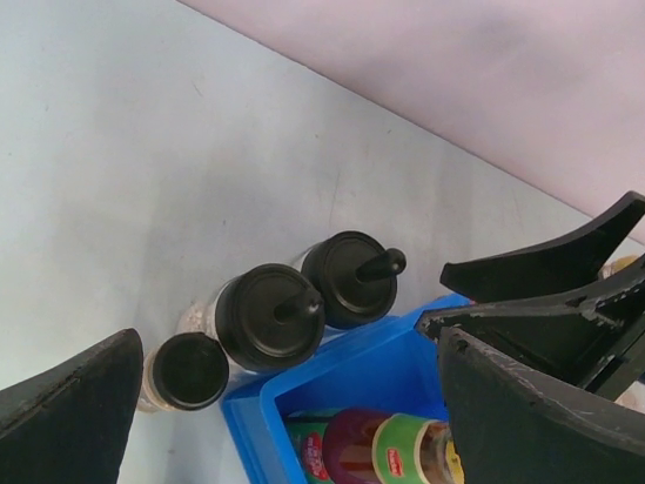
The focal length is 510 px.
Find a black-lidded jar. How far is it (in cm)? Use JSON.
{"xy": [348, 264], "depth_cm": 32.2}
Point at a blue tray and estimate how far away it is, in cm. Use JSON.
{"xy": [369, 370], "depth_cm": 43.7}
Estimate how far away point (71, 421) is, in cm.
10.2
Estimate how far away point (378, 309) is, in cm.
32.9
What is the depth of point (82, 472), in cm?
10.8
